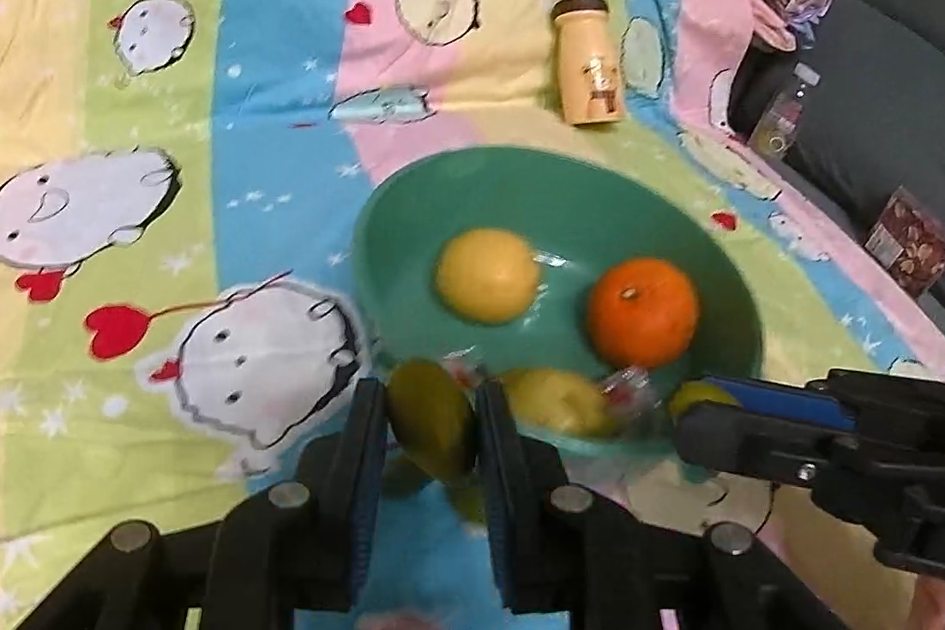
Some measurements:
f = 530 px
Input: For the cream cylindrical bottle at (x=587, y=65) and the sheet at (x=7, y=391), whose distance to the camera is larger?
Options: the cream cylindrical bottle | the sheet
Output: the cream cylindrical bottle
Input: Let's figure out how wide the dimpled yellow lemon at (x=489, y=275) is.
Options: 9.8 cm | 5.9 cm | 16.2 cm | 3.6 cm
Output: 5.9 cm
Input: depth of the dimpled yellow lemon at (x=489, y=275)
Options: 59.9 cm | 27.7 cm
Output: 27.7 cm
Input: What's the camera's distance to the bowl at (x=401, y=211)?
Options: 41.9 cm | 27.4 cm
Output: 27.4 cm
